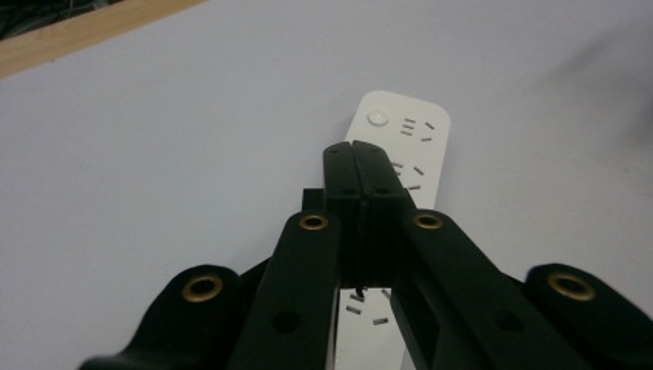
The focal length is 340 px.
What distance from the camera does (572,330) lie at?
51mm

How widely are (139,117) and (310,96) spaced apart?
0.484 feet

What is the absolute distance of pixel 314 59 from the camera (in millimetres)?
330

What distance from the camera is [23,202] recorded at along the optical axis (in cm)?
23.7

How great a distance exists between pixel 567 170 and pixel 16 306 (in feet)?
1.268

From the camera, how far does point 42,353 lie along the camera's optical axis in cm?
18.4

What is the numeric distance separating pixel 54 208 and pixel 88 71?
15.5 centimetres

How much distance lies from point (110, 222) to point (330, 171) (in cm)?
20.3

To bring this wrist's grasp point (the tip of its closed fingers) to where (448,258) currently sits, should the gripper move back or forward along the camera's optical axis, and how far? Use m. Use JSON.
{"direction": "back", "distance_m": 0.044}

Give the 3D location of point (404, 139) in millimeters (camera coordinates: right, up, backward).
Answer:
(54, 32, -235)

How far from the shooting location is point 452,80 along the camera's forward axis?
1.034 ft

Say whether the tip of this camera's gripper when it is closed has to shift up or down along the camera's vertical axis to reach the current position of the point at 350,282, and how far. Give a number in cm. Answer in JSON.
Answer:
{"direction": "down", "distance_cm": 3.0}

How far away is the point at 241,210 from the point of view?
23.4 centimetres

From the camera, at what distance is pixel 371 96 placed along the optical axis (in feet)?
0.842

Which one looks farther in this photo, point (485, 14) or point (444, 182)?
point (485, 14)

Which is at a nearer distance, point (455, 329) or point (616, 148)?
point (455, 329)

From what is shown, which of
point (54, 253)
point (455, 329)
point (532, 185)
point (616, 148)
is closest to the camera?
point (455, 329)

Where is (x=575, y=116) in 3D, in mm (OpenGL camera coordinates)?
(218, 61, -291)

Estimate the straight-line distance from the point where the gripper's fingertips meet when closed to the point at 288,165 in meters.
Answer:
0.153

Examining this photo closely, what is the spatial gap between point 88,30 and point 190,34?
0.400ft

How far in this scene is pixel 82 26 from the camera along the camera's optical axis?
0.375 m

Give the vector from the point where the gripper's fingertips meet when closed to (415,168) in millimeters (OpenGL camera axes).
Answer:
(54, 6, -114)

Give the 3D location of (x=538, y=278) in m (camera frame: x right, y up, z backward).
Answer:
(0.038, -0.017, -0.060)

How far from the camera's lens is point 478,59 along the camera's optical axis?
33.4 centimetres

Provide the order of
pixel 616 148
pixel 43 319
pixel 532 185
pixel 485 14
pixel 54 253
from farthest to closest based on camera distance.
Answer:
pixel 485 14 → pixel 616 148 → pixel 532 185 → pixel 54 253 → pixel 43 319

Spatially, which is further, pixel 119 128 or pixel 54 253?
pixel 119 128

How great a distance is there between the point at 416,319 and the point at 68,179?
27.9 cm
